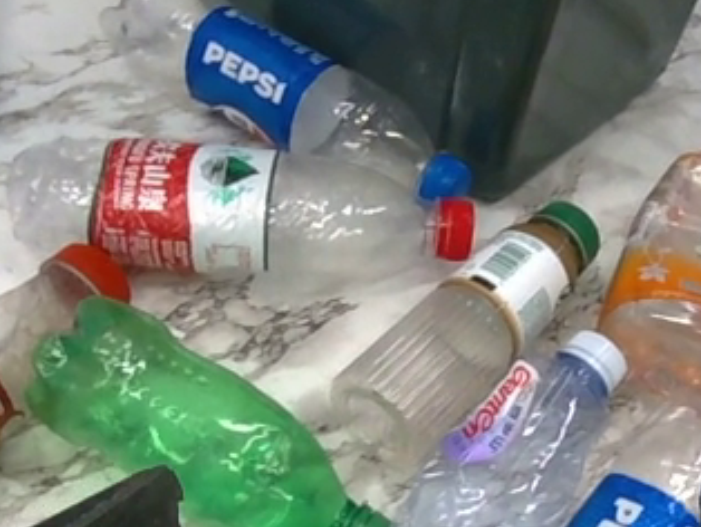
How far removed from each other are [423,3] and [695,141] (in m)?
0.239

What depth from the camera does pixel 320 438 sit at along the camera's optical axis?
41.5 cm

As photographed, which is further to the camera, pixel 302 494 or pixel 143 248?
pixel 143 248

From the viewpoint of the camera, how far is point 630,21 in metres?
0.498

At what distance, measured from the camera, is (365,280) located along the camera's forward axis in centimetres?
46.8

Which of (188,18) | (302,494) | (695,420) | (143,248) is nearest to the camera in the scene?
(302,494)

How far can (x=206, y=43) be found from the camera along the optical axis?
0.516 metres

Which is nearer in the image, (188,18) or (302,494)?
(302,494)

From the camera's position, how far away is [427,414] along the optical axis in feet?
1.255

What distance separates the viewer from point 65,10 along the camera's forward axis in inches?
24.33

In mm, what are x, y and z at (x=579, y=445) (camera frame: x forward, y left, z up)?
(388, -105, -83)

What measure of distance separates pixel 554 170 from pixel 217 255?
0.740 feet

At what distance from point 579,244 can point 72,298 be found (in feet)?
0.803

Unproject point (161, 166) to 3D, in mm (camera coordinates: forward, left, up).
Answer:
(447, 89, 45)

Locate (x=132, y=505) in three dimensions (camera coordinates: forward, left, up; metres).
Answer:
(0.131, 0.032, -0.036)

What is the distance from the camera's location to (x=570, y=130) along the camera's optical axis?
1.755ft

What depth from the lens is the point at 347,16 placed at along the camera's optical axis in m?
0.498

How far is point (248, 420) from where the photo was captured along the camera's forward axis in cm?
35.4

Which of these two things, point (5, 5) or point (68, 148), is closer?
point (68, 148)

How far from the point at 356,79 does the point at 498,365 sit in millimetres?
190

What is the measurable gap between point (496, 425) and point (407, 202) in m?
0.131

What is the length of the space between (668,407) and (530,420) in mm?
66

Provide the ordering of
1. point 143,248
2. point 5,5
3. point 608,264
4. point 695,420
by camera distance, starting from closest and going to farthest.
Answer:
point 695,420
point 143,248
point 608,264
point 5,5
